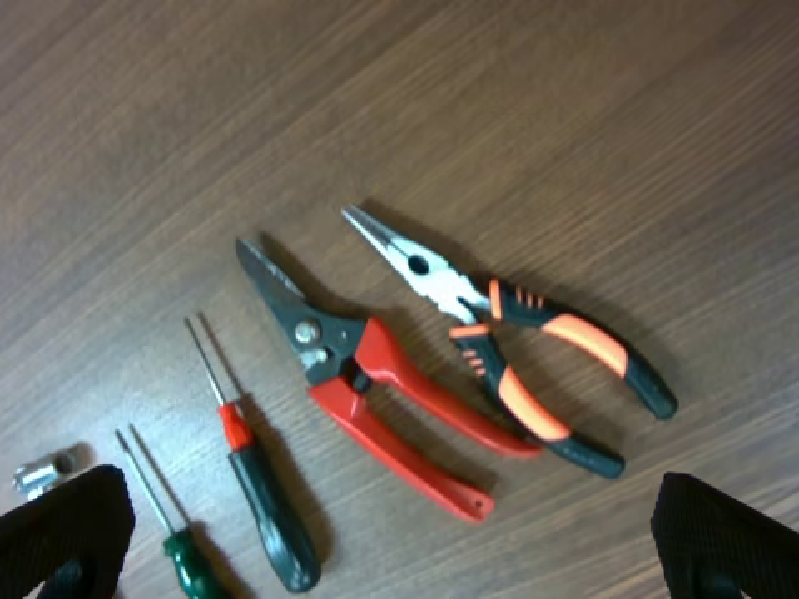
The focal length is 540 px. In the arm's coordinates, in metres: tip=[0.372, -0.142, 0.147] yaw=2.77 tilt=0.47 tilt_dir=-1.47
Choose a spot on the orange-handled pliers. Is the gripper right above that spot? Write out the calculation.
Orange-handled pliers: pixel (435, 280)
Going straight down, the gripper lands at: (471, 370)
Gap right in the picture: about -0.015 m
Gap up in the picture: about 0.041 m
Picture right, in the arm's axes = (cos(yaw), sin(yaw)) = (cos(2.77), sin(2.77)) = (-0.932, 0.363)
Picture up, in the arm's axes = (-sin(yaw), cos(yaw)) = (-0.363, -0.932)
Move = gap right * picture right + gap up * picture up = -0.015 * (-0.932, 0.363) + 0.041 * (-0.363, -0.932) = (-0.001, -0.044) m
New position = tip + move = (0.372, -0.142) + (-0.001, -0.044) = (0.371, -0.186) m
Distance to move = sqrt((-0.001)^2 + (-0.044)^2) = 0.044 m
Lined up (within 0.02 m)? 0.044 >= 0.02, so no
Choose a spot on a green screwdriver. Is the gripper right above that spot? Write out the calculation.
Green screwdriver: pixel (193, 568)
Going straight down, the gripper lands at: (471, 370)
Gap right in the picture: about -0.141 m
Gap up in the picture: about -0.107 m
Picture right, in the arm's axes = (cos(yaw), sin(yaw)) = (cos(2.77), sin(2.77)) = (-0.932, 0.363)
Picture up, in the arm's axes = (-sin(yaw), cos(yaw)) = (-0.363, -0.932)
Move = gap right * picture right + gap up * picture up = -0.141 * (-0.932, 0.363) + (-0.107) * (-0.363, -0.932) = (0.170, 0.049) m
New position = tip + move = (0.372, -0.142) + (0.170, 0.049) = (0.542, -0.093) m
Distance to move = sqrt(0.170^2 + 0.049^2) = 0.177 m
Lined up (within 0.02 m)? 0.177 >= 0.02, so no
